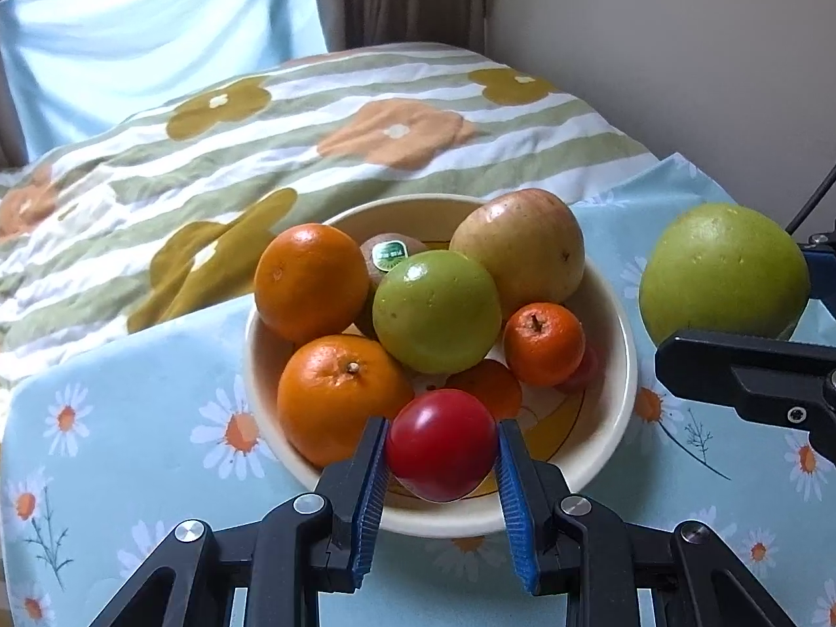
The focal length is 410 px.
If a hand at the photo's centre reaches for the cream bowl @ (575,432), does it go left or right?
A: left
B: right
B: right
To focus on the cherry tomato @ (440,447) instead of the green apple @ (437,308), should a photographer set the lens nearer or farther?
A: farther
B: nearer
B: nearer
Would the cherry tomato @ (440,447) take up less room on the table than the green apple?
A: yes
B: no
A: yes
Consider two claims. First: the cherry tomato @ (440,447) is farther from the lens than the green apple. Second: the green apple is farther from the lens than the cherry tomato @ (440,447). Which one is wrong, the second claim or the first claim?
A: the second claim
B: the first claim
B: the first claim
For the sentence 'the cherry tomato @ (440,447) is ___ than the green apple', which word would give a correct statement, bigger or smaller?
A: bigger
B: smaller
B: smaller
